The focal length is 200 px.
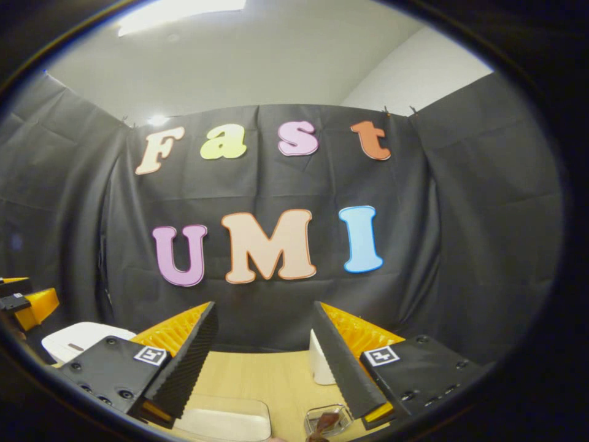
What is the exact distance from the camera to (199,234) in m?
0.755

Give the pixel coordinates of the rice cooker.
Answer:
(77,337)

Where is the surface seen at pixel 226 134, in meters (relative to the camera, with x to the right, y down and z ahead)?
(-0.355, -0.534, 0.930)

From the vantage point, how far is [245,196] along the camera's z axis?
2.704 ft

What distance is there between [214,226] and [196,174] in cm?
31.4

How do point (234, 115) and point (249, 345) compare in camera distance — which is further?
point (234, 115)

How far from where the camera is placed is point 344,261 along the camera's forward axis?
0.791 metres

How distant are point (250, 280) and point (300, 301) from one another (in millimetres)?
224

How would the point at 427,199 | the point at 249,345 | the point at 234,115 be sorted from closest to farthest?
the point at 249,345 → the point at 427,199 → the point at 234,115

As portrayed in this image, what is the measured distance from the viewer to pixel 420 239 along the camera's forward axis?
792mm

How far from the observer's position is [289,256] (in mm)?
779

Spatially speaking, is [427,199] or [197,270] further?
[427,199]

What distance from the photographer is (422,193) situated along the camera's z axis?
2.805ft

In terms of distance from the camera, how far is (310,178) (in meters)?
0.906

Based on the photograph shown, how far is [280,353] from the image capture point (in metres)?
0.625

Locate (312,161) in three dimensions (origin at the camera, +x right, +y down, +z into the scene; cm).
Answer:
(9.6, -33.8, 94.8)

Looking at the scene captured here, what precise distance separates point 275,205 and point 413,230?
2.136 feet

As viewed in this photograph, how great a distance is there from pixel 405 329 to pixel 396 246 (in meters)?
0.464
